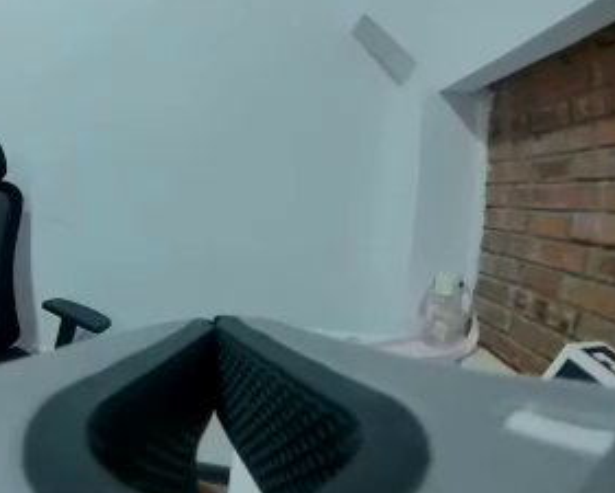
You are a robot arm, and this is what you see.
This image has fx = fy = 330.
Distance of the surface at (213, 84) from the lens? Tell me briefly.
Answer: 89.0 cm.
Distance of the surface at (82, 86) from the lens? Tell me briefly.
Answer: 81.9 cm.
Distance of the surface at (62, 20) from the lens? Tell me briefly.
Answer: 75.5 cm.
